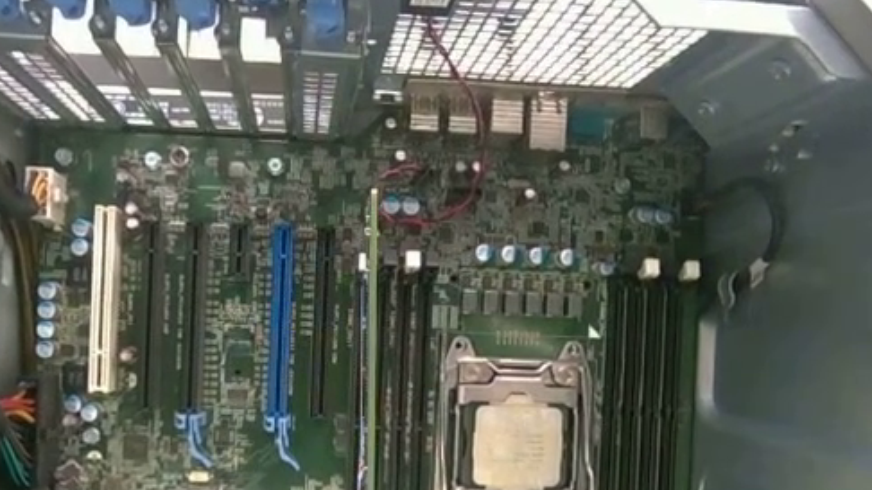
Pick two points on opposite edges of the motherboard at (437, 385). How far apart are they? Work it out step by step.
Actual span ≈ 30.6 cm
Opposite edges: (64, 391), (692, 381)
Apparent span = sqrt((692 - 64)^2 + (391 - 381)^2) = 628 px
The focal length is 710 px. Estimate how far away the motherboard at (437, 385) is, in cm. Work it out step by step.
Distance = focal length * actual span / apparent span = 710 * 30.6 / 628 = 34.6 cm
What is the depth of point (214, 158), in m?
0.338
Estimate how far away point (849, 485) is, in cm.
24.9
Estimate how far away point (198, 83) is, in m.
0.268
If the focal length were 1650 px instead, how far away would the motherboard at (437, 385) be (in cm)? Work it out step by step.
Distance = focal length * actual span / apparent span = 1650 * 30.6 / 628 = 80.4 cm
